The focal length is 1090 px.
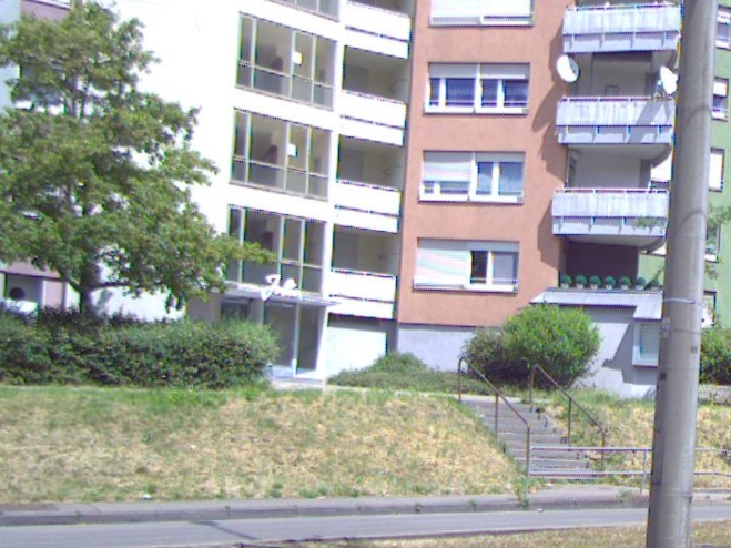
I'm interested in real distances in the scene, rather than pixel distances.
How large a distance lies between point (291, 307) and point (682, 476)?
27.6 meters

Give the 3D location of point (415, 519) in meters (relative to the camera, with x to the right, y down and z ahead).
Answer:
(0.66, 3.19, 14.84)

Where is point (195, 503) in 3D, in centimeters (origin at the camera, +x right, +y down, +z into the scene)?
(-240, 319, 1644)

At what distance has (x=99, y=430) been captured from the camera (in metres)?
19.1

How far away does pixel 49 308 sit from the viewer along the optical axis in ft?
93.4

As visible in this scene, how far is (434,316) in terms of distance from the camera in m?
36.2

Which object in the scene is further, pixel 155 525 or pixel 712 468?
pixel 712 468

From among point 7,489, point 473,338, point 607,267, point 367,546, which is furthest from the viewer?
point 607,267

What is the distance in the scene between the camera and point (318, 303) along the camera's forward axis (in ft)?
119

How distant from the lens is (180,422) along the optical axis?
20.0 meters

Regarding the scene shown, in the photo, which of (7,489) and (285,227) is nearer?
(7,489)

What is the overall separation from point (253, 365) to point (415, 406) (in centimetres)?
544

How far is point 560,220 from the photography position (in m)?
34.6

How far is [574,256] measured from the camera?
36133 mm

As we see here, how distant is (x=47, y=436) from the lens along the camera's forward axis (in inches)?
737

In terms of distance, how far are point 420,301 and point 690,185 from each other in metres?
27.9

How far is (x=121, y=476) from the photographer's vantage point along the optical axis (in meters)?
18.0

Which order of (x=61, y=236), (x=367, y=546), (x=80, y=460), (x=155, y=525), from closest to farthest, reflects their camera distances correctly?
(x=367, y=546)
(x=155, y=525)
(x=80, y=460)
(x=61, y=236)

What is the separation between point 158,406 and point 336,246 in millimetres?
19343

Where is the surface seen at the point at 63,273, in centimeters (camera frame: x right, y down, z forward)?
(-634, 9, 2598)

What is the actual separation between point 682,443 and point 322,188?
1137 inches

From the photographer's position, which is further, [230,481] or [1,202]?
[1,202]

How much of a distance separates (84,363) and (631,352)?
51.2 feet
